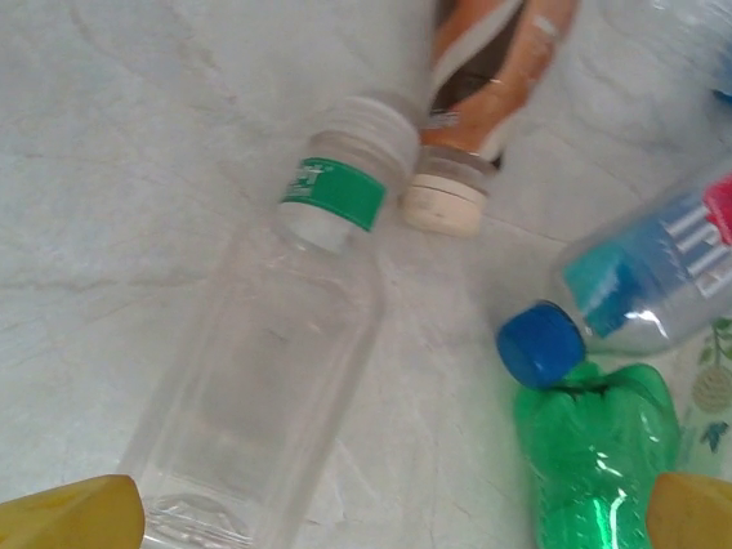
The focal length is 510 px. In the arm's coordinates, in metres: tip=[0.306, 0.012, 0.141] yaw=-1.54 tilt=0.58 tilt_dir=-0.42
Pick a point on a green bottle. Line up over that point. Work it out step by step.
Green bottle: at (603, 477)
Spot straight below the gripper: (311, 415)
Offset right in the image ≈ 0.100 m
Offset up in the image ≈ -0.021 m
Image right, in the arm's axes = (cos(yaw), sin(yaw)) = (cos(-1.54), sin(-1.54)) = (0.031, -1.000)
Image up, in the arm's axes = (-sin(yaw), cos(yaw)) = (1.000, 0.031)
Move = offset right × image right + offset up × image up = 0.100 × (0.031, -1.000) + (-0.021) × (1.000, 0.031) = (-0.018, -0.101) m
Goal = tip + move = (0.306, 0.012) + (-0.018, -0.101) = (0.288, -0.089) m
Distance to move = √((-0.018)² + (-0.101)²) = 0.103 m
Lined up before the move (within 0.02 m)? 0.103 ≥ 0.02, so no
